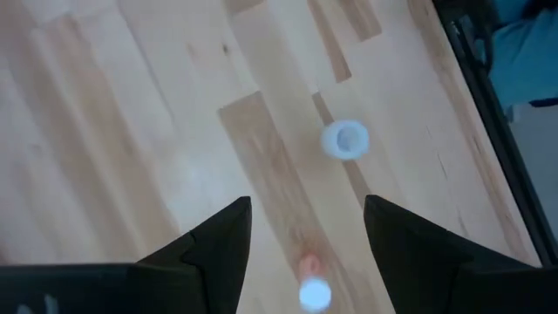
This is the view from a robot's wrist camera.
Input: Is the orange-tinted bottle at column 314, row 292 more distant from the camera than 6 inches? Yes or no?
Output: yes
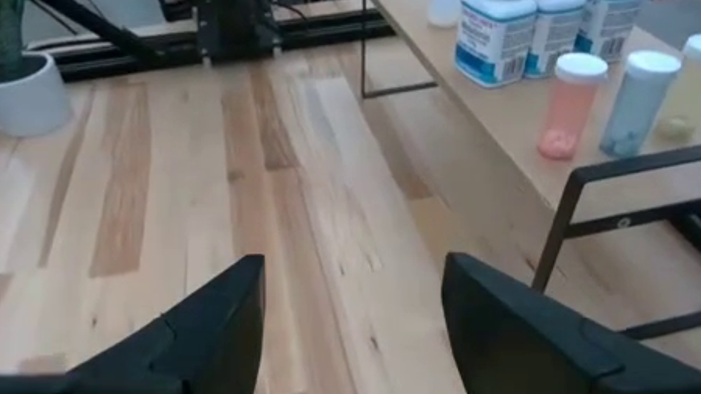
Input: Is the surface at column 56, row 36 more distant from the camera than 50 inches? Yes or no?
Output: no
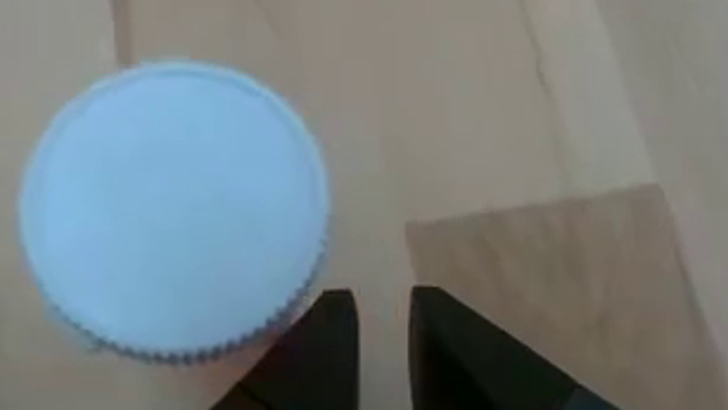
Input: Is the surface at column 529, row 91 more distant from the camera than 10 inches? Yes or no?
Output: no
